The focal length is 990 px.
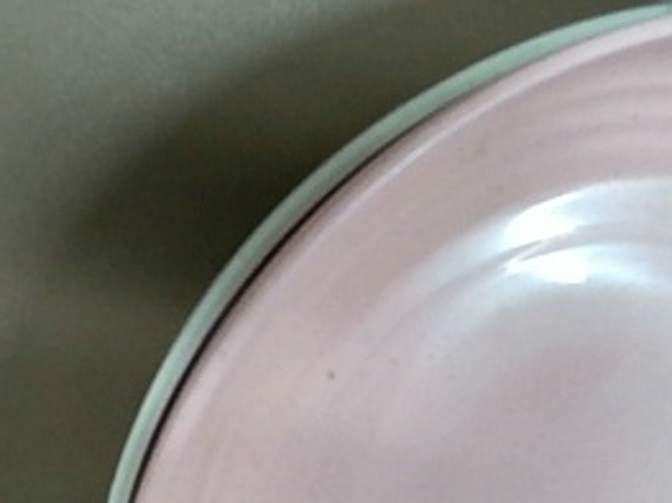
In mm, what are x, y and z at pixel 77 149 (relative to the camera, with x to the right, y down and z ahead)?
(-39, -16, 149)

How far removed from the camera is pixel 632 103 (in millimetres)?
164

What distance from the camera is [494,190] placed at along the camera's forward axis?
0.165 m

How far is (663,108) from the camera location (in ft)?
0.545

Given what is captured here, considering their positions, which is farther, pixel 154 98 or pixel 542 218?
pixel 542 218

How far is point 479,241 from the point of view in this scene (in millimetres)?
170

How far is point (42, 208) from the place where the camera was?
14.9 cm

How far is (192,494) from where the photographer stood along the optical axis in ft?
0.531

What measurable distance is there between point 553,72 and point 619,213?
3.6 centimetres

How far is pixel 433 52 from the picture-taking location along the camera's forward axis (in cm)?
16.6

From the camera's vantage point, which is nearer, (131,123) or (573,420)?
(131,123)

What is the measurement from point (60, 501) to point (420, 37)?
98 millimetres

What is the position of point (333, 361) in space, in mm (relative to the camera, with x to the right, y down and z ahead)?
(-1, 19, 167)

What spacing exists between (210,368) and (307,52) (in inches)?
2.05

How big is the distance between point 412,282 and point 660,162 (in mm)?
45

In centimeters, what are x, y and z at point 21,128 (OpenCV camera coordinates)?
(-4.7, -1.8, 14.5)

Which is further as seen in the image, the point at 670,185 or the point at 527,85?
the point at 670,185

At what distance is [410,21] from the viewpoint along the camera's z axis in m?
0.163

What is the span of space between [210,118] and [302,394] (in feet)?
0.158

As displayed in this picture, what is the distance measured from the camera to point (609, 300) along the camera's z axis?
0.184 meters
